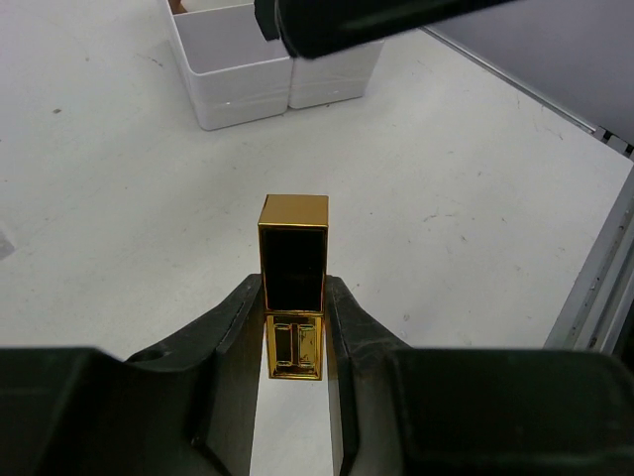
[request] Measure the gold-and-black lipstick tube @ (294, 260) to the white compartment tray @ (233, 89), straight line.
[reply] 265 millimeters
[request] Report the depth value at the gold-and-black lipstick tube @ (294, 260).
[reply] 131 millimeters
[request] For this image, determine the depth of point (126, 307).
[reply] 301 millimeters
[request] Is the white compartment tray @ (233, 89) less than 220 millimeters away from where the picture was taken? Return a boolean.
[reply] False
